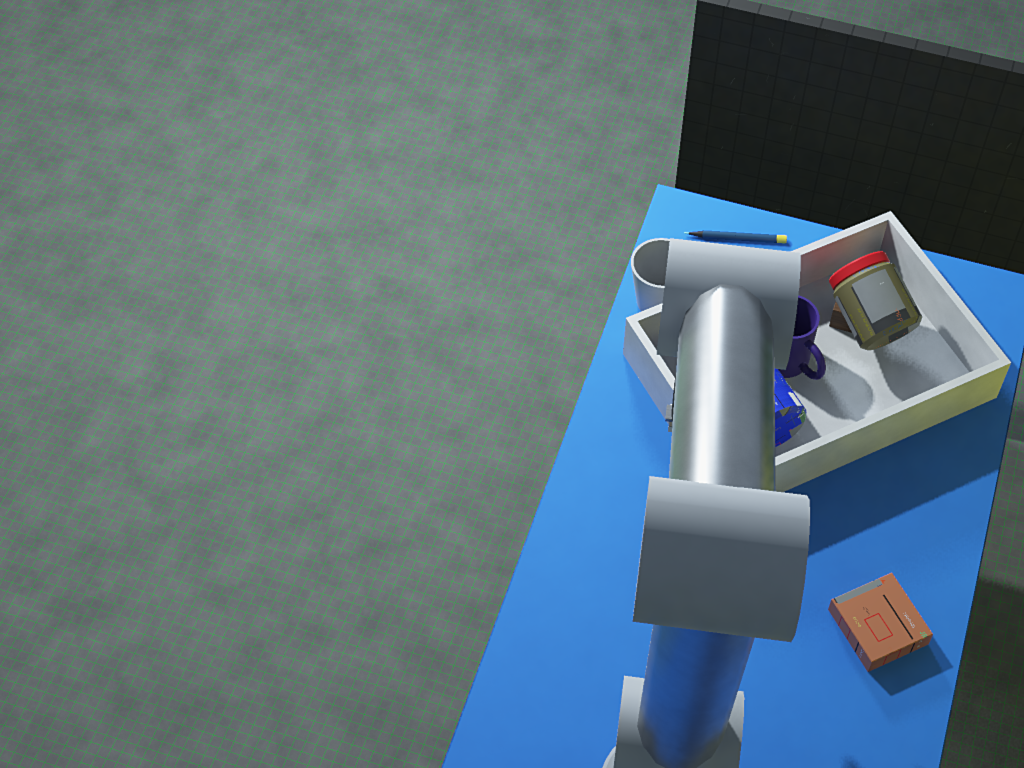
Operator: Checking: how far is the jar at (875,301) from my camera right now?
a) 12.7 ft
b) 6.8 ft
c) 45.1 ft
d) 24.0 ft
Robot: b) 6.8 ft
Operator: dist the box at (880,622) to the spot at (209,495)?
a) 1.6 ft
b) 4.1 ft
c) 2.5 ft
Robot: b) 4.1 ft
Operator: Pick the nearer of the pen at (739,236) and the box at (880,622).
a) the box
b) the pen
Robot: a) the box
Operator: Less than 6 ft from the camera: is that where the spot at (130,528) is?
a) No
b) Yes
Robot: a) No
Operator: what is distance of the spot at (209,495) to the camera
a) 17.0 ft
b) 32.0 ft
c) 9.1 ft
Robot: c) 9.1 ft
